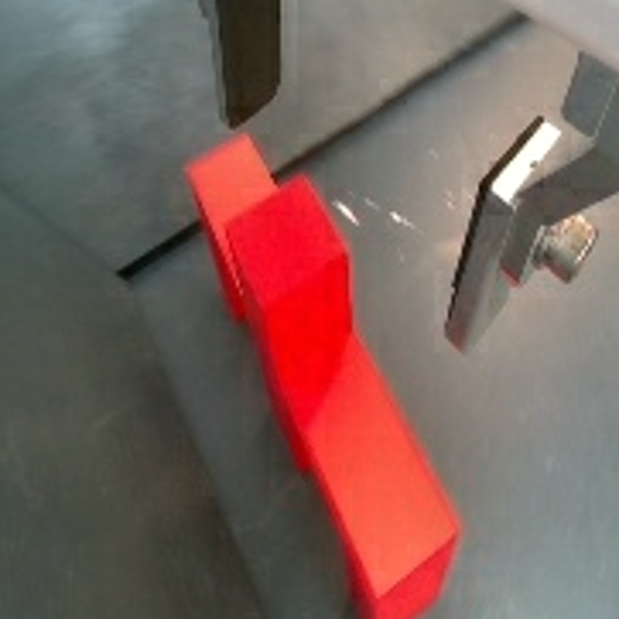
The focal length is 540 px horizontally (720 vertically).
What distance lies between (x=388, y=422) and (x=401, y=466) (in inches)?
0.48

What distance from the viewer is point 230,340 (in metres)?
0.275

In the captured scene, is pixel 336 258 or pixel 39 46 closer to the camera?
pixel 336 258

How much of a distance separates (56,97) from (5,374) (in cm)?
12.6

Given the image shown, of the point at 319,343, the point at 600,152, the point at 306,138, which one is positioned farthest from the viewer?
the point at 306,138

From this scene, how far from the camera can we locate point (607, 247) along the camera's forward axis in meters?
0.276

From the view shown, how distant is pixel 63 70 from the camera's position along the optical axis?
276 mm

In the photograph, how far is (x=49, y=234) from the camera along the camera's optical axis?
27.0 centimetres

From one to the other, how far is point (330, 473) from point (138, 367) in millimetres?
121

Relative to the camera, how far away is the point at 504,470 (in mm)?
232

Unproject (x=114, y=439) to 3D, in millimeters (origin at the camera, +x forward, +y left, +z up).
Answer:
(217, 79, -39)

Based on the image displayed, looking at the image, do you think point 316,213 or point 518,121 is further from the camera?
point 518,121

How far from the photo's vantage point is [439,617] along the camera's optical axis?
0.688ft

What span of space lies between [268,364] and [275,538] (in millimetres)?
67

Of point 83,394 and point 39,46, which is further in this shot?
point 39,46

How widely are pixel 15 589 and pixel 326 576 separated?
11.5 cm

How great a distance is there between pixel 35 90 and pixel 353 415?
0.700 feet

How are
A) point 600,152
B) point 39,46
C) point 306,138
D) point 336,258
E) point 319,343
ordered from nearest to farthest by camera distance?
point 600,152 < point 336,258 < point 319,343 < point 39,46 < point 306,138

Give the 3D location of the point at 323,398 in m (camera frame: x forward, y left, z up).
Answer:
(0.181, -0.005, -0.022)

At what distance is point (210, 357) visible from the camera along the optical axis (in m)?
0.271

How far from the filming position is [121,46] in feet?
0.929

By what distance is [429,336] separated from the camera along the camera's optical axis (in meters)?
0.264

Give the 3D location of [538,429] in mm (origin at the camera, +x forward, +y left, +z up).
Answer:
(239, -103, -40)
